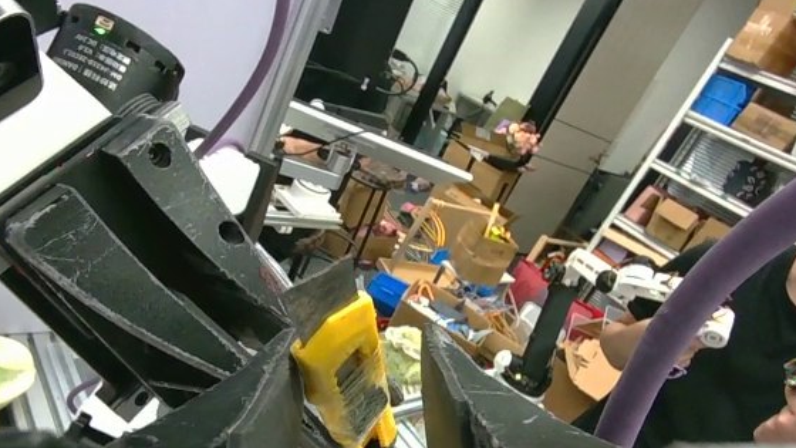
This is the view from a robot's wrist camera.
Can you estimate how wide the box at column 673, row 224 actually is (cm)? Roughly is fine. Write numbers in words. -> Twenty-four centimetres
How far away does the box at column 673, row 224 sit from the point where this was shot (cm)? Roughly is fine. Write numbers in words. -> Three hundred eighteen centimetres
